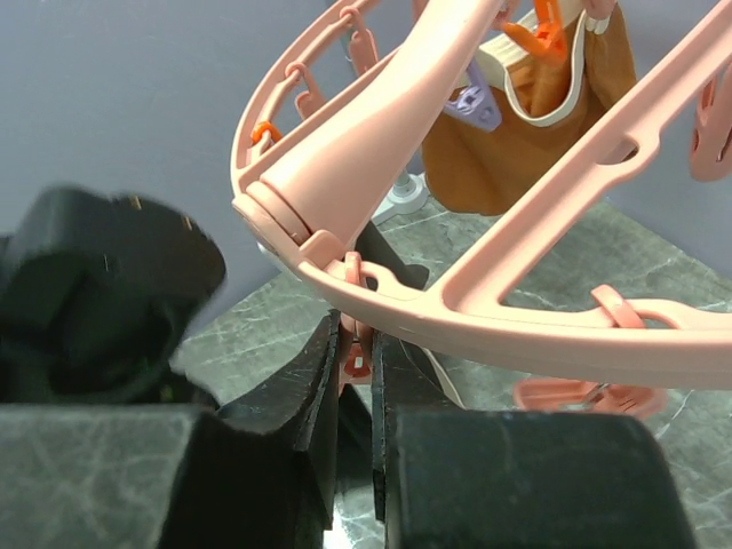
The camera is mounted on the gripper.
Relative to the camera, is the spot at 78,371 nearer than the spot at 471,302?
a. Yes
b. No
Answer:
b.
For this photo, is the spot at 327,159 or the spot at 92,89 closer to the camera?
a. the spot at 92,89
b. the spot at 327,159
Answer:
b.
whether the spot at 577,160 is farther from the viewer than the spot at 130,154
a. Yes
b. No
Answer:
b.
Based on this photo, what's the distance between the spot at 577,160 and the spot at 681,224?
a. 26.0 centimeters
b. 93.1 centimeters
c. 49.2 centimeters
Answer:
c.
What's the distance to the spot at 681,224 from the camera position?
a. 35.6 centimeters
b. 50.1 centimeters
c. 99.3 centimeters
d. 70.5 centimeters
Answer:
b.
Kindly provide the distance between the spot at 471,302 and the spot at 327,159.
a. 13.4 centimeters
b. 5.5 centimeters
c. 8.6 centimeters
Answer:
b.
